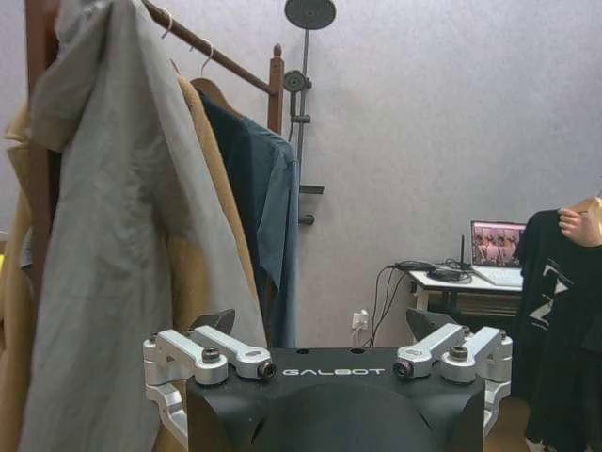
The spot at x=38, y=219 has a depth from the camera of 0.49 metres.
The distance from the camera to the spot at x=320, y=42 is 1.99 metres.
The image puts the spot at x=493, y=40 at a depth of 1.97 metres.
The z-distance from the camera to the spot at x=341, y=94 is 2.02 metres.
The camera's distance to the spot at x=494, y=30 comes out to 1.96 metres.
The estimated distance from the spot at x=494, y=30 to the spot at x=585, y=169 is 0.91 metres.
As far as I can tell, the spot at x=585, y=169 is 2.02 metres from the camera.
